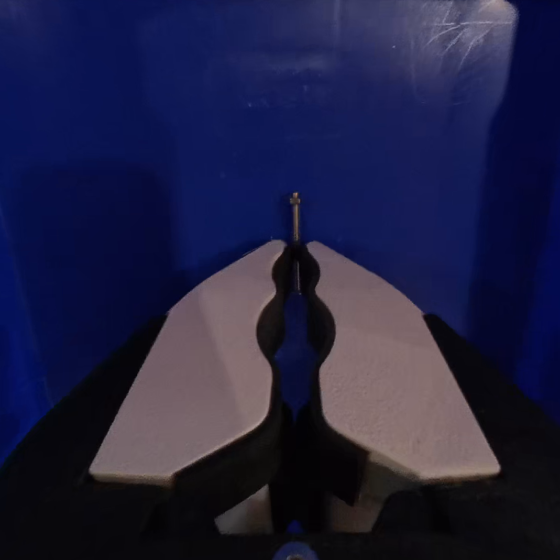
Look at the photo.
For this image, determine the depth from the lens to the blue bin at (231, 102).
13.0 centimetres
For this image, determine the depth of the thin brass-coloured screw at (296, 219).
13.9 centimetres
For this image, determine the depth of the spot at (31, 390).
15.8 centimetres
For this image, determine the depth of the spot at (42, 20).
12.3 centimetres
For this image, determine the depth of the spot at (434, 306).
15.4 centimetres
